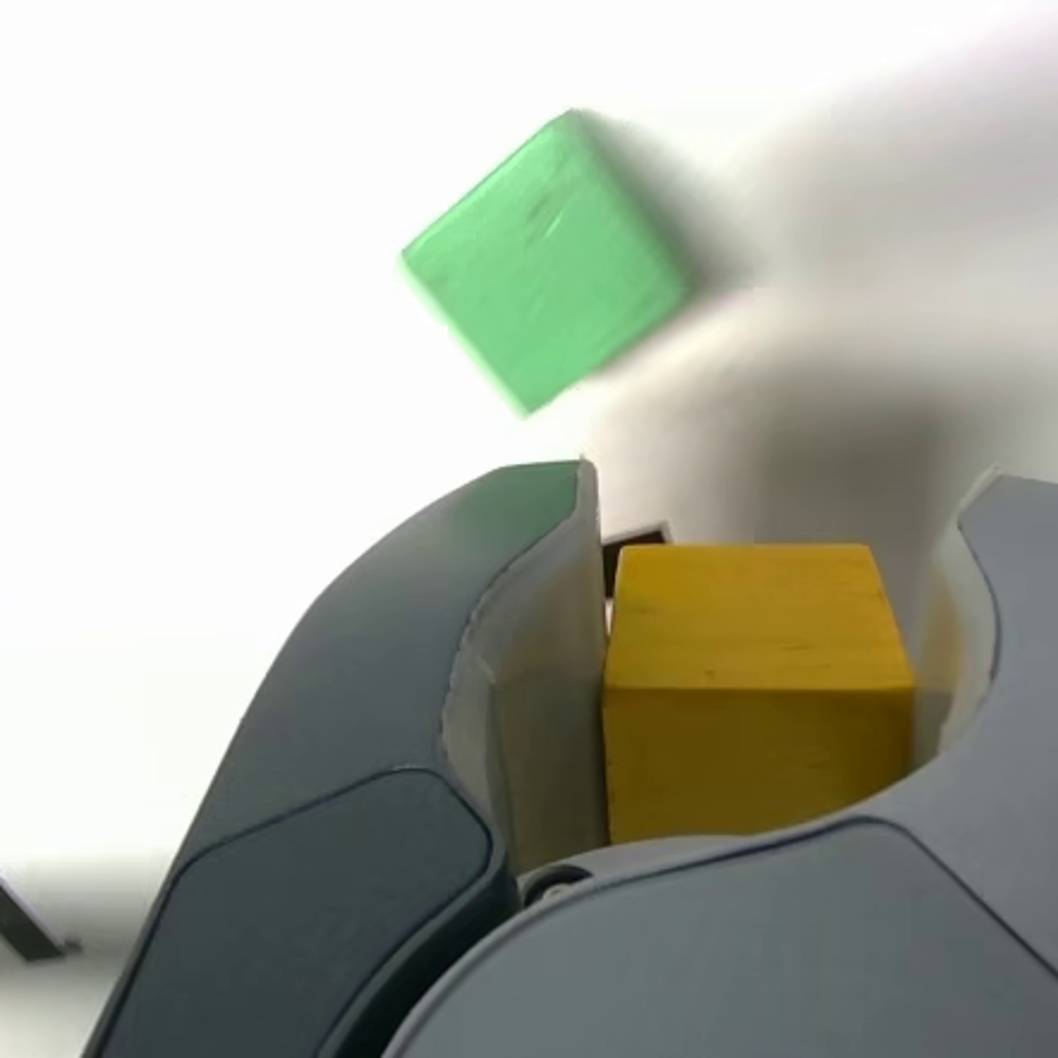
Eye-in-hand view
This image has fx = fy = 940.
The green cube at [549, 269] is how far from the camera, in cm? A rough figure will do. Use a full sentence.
In camera coordinates, the green cube at [549, 269] has a depth of 17 centimeters.

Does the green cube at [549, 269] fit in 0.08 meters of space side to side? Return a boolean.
true

